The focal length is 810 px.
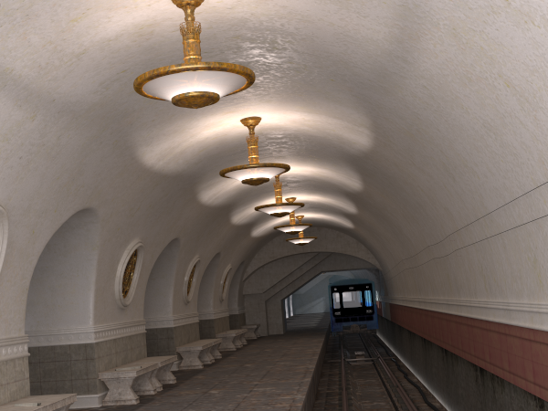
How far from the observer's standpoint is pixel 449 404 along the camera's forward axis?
1595 centimetres

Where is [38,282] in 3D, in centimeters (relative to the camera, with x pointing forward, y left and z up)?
(1219, 362, -118)

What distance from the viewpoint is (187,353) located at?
712 inches

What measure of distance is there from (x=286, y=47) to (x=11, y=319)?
4319 mm

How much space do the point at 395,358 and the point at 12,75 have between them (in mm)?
24604

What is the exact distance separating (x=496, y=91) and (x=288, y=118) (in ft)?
18.1

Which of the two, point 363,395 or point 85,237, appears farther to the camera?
point 363,395

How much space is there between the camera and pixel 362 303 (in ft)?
124

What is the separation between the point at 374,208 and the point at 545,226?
36.7 feet

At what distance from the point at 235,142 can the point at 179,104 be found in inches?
247

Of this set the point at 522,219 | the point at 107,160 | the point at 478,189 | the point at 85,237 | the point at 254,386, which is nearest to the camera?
the point at 522,219

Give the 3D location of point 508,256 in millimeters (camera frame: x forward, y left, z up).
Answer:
(8718, -2444, -538)

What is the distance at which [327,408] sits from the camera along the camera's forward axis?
17.6 meters

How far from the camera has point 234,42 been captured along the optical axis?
8.13 metres

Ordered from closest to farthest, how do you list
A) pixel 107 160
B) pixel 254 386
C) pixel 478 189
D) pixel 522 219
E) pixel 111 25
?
pixel 111 25, pixel 522 219, pixel 478 189, pixel 107 160, pixel 254 386

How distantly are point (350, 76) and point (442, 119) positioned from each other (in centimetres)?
114

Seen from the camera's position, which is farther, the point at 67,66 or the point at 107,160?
the point at 107,160

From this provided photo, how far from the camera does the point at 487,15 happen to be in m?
5.34

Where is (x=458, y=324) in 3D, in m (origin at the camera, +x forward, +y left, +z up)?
(13.16, -2.94, -1.91)

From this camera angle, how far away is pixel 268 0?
22.8 feet

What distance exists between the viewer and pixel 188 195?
15048 millimetres

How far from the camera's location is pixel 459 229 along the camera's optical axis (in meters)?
10.8

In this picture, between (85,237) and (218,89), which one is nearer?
(218,89)
